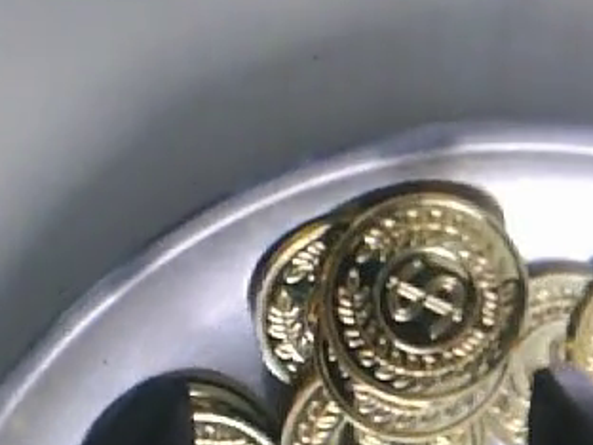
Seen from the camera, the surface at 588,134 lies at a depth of 148 mm.
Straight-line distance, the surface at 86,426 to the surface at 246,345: 30 mm.
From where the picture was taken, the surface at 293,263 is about 156 mm away.
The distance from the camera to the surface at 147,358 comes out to 160 mm.
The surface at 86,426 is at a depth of 162 mm.
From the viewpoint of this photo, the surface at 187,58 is 159 mm away.
